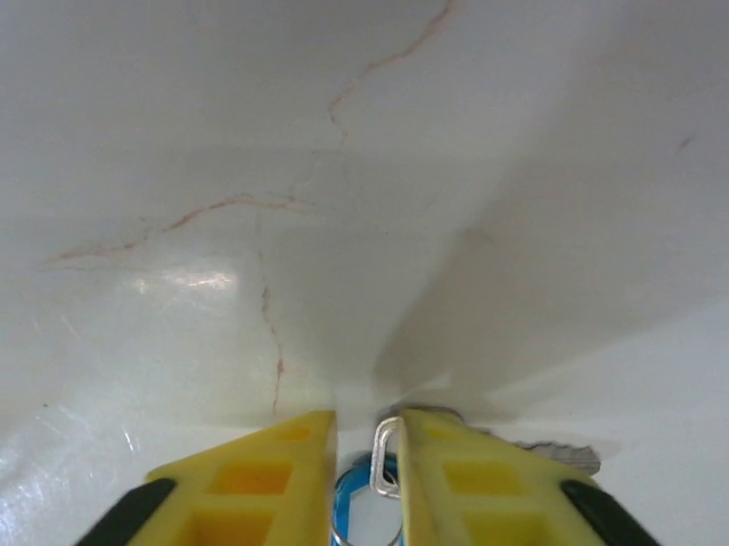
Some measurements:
(1) The gripper should point straight at the blue tag at 355,506. How far must it move in each in-plane direction? (in cm) A rough figure will do.
Solution: left by 0 centimetres; down by 3 centimetres
